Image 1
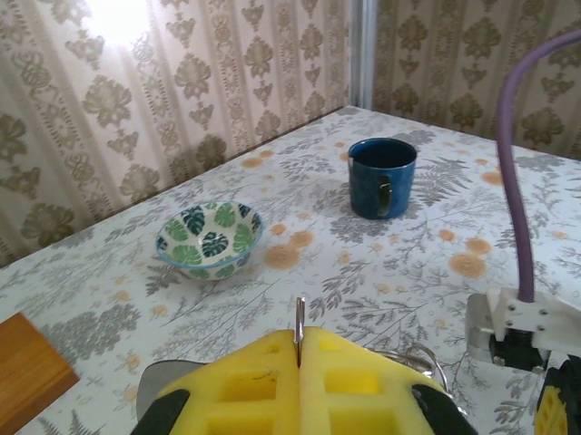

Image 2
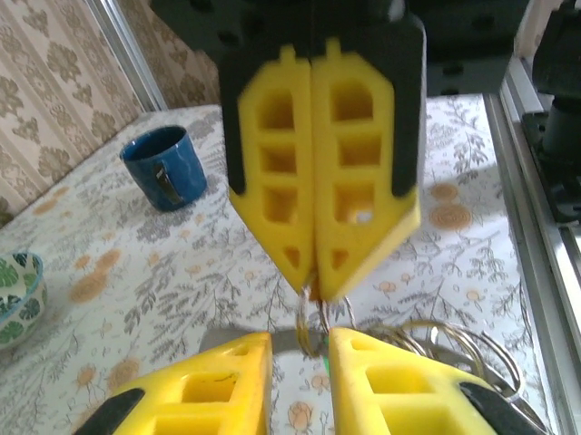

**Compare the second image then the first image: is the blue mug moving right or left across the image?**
right

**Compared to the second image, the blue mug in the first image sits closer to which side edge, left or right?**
right

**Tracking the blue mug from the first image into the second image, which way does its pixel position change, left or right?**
left

